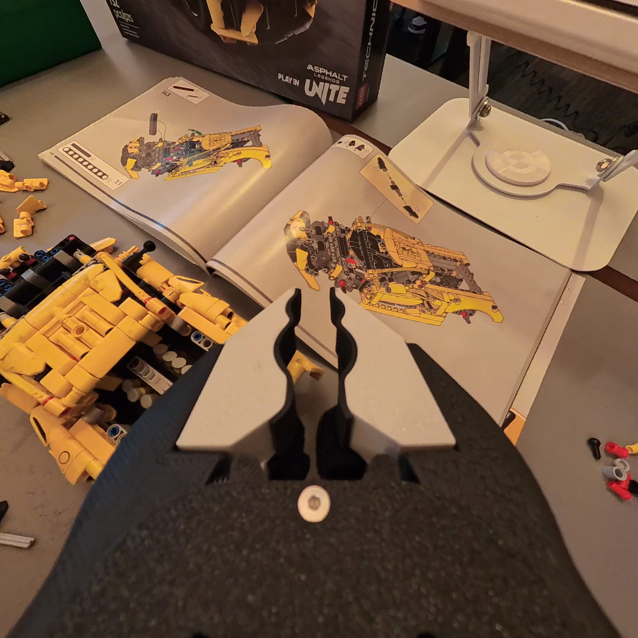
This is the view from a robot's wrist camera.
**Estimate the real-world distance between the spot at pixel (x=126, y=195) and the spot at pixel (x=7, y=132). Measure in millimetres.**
approximately 203 mm

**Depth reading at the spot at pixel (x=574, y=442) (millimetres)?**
approximately 179 mm

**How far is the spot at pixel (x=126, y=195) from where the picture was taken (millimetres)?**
approximately 266 mm

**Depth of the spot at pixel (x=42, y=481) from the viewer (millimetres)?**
approximately 172 mm

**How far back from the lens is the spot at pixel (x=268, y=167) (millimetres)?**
approximately 244 mm

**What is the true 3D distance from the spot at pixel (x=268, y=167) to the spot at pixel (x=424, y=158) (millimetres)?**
approximately 169 mm

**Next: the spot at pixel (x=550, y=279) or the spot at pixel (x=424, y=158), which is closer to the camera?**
the spot at pixel (x=550, y=279)

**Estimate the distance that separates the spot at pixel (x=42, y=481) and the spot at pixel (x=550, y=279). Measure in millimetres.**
approximately 403 mm

